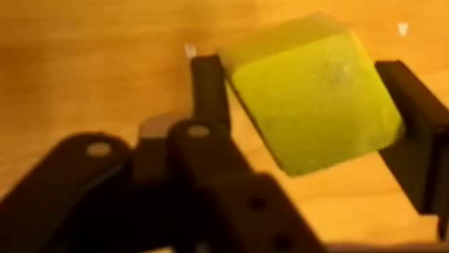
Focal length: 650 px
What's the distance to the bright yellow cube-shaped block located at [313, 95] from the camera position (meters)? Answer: 0.149 meters from the camera.
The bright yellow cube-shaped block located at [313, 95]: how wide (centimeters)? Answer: 3.0 centimeters or so.
